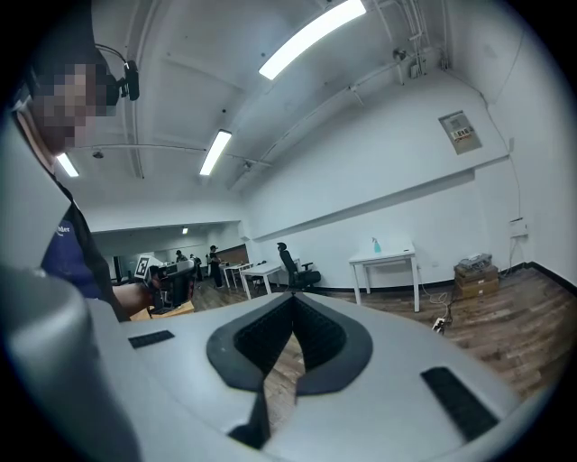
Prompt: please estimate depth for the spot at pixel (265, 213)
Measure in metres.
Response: 3.443 m or so.

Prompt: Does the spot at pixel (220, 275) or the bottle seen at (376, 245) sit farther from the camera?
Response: That would be the spot at pixel (220, 275).

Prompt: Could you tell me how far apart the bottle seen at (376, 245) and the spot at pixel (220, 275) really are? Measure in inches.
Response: Estimated: 187.1 in.

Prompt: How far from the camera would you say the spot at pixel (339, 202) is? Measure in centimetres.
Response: Looks like 211.8 cm.

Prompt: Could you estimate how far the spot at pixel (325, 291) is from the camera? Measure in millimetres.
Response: Looks like 2500 mm.

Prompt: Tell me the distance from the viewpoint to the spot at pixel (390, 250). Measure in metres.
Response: Maybe 1.513 m.

